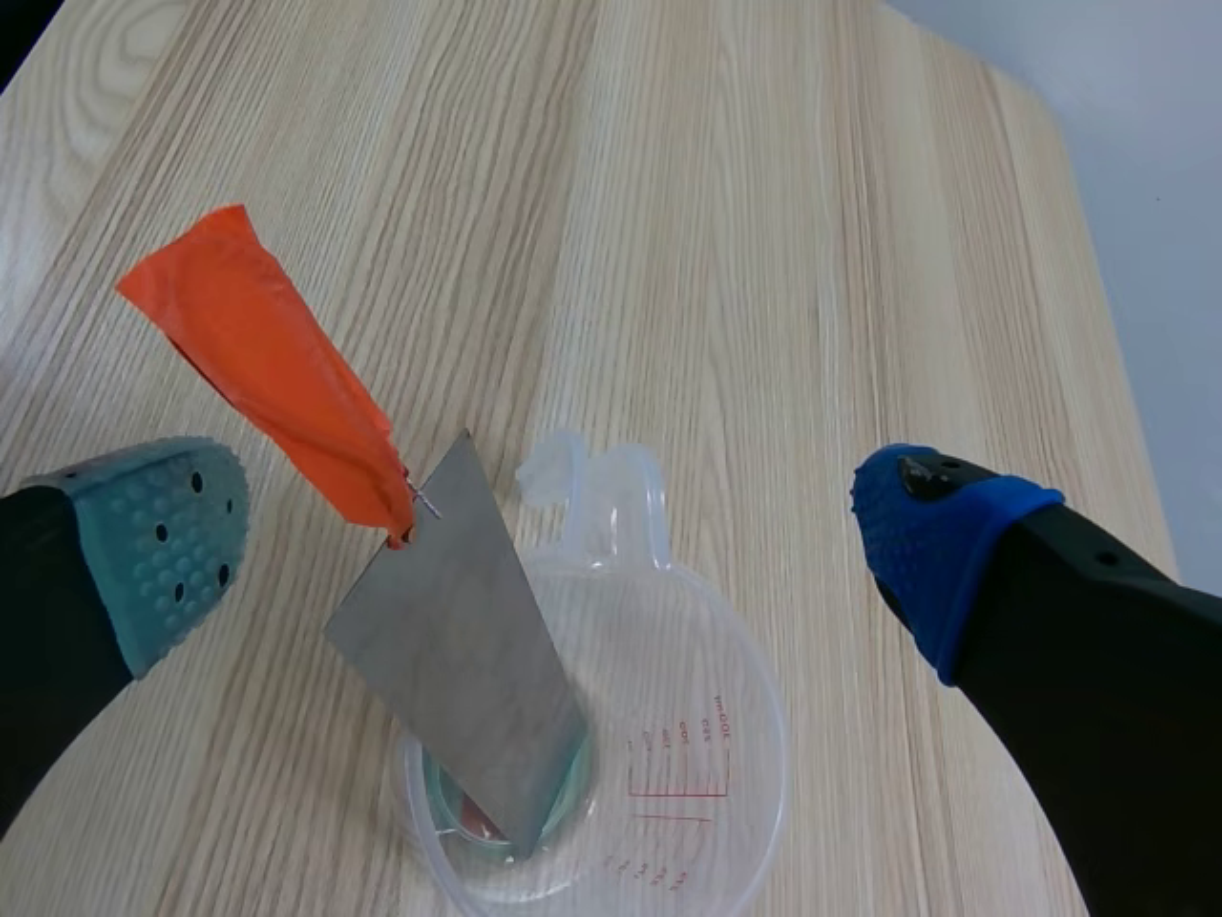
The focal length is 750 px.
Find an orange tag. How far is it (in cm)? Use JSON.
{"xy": [214, 287], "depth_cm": 9.0}
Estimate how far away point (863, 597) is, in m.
0.326
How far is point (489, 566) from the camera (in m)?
0.160
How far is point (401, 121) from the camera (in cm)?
32.4
